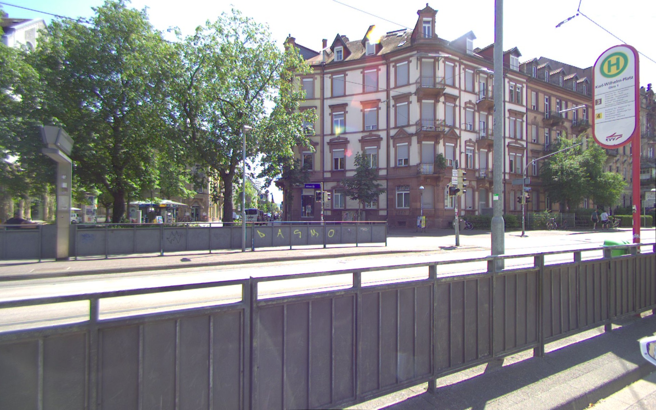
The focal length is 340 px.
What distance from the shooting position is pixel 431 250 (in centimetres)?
1274

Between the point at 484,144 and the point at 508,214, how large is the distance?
7839mm

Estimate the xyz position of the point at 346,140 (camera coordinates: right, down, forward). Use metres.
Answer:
(1.58, -6.37, 33.42)

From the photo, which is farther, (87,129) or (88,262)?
(87,129)

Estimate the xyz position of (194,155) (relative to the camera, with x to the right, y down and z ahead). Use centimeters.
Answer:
(-731, -270, 1810)

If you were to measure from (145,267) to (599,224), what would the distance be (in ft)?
125

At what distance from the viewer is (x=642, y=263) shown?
4.51 meters

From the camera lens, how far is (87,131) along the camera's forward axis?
50.9ft

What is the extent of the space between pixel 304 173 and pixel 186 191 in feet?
97.1

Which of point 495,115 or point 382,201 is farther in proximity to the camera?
point 382,201

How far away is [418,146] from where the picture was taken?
30164mm

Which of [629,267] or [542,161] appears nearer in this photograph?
[629,267]

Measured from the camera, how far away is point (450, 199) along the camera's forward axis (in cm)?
3132

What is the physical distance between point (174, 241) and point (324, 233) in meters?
5.37

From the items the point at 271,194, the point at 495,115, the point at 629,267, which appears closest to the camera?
the point at 495,115

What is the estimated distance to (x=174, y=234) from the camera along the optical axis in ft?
34.6

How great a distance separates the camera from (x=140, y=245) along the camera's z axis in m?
10.1

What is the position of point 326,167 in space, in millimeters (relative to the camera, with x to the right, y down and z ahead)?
(-386, -3892, 34256)

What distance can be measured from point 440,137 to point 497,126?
29.2m

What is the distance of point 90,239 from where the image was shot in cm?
944

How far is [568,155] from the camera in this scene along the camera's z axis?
3337cm

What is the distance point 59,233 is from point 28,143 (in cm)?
834

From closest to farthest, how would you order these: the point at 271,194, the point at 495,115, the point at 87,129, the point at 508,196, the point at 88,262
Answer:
the point at 495,115
the point at 88,262
the point at 87,129
the point at 271,194
the point at 508,196
